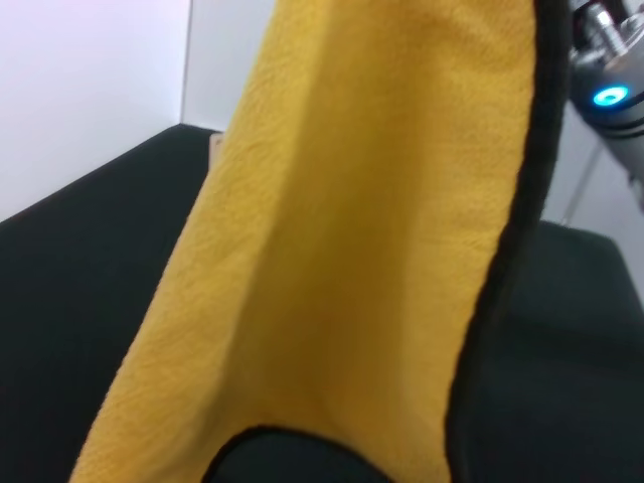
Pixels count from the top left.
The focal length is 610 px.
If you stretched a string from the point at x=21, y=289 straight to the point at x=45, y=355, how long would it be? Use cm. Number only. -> 8.1
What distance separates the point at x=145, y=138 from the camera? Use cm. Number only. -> 74.4
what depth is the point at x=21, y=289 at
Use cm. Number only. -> 45.7
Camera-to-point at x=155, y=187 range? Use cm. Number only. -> 65.0
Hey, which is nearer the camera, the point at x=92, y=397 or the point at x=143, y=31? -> point at x=92, y=397
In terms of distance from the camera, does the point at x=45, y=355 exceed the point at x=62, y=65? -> No
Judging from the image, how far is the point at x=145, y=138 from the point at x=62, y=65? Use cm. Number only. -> 19.4
